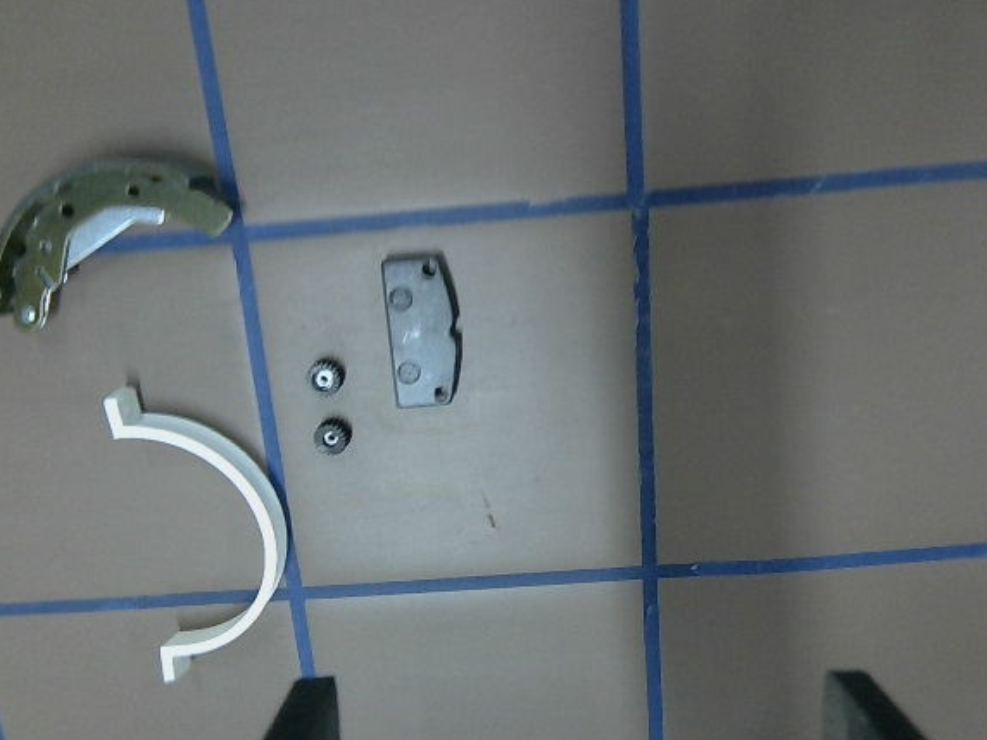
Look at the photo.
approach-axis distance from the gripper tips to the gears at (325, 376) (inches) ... 12.8
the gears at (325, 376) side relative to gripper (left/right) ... left
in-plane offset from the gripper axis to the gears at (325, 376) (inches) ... left: 5.0 / up: 1.5
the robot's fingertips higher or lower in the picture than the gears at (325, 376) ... lower
